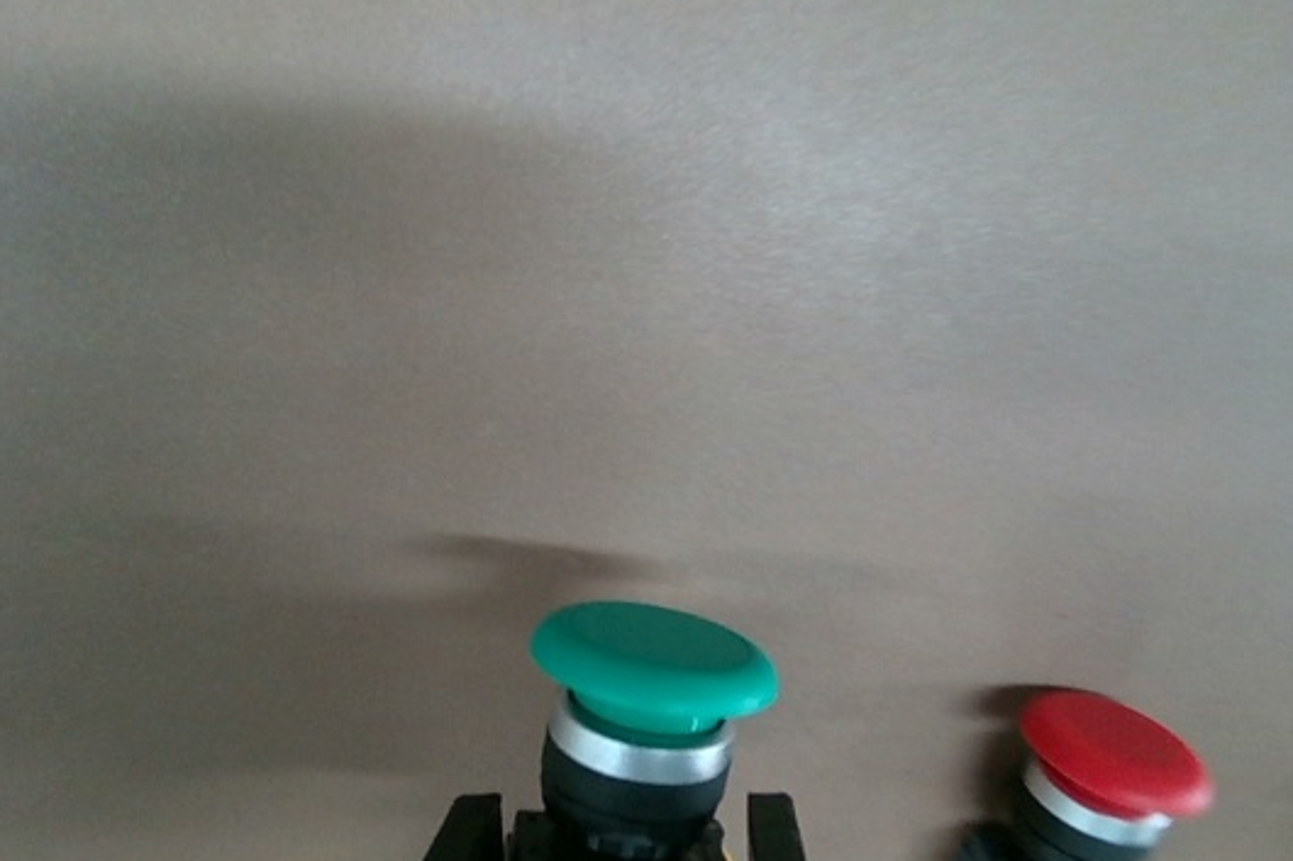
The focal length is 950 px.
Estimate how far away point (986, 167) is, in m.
0.173
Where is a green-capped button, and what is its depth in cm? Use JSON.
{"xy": [659, 671], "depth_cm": 13.2}
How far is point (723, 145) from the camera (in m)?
0.165
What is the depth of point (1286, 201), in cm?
18.3
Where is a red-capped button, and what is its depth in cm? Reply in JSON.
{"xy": [1103, 752], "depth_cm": 19.0}
